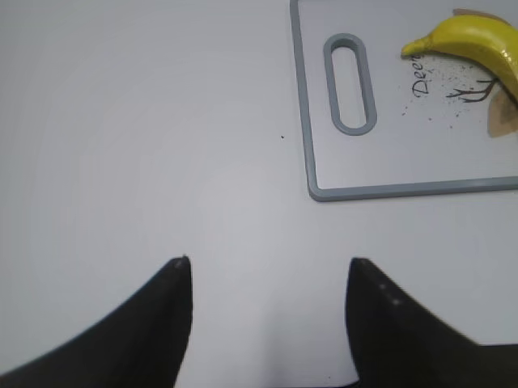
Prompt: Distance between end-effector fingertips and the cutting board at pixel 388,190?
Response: Close to 241 mm.

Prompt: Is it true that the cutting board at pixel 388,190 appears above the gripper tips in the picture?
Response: Yes.

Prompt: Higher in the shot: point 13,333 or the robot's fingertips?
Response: The robot's fingertips are higher in the shot.

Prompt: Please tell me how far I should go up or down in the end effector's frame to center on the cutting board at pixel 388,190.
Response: Go 51 mm down.

